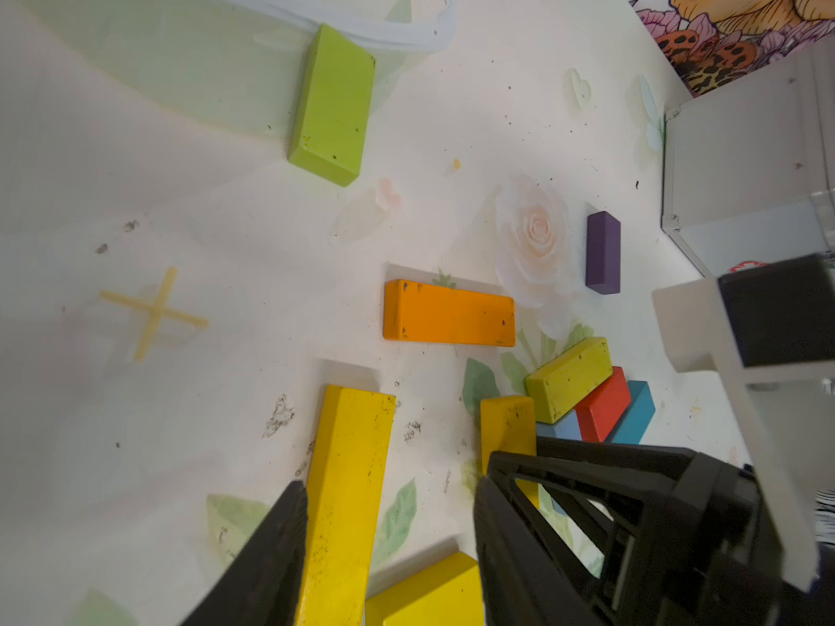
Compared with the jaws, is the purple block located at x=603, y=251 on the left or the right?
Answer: right
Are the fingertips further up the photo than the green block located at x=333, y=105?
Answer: no
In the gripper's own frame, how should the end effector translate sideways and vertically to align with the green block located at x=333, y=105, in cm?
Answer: left: 2.7 and up: 9.1
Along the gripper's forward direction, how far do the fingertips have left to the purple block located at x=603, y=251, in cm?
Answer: 21.3
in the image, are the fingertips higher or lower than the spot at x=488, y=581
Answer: higher
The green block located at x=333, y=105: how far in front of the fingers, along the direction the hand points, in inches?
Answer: 4.6
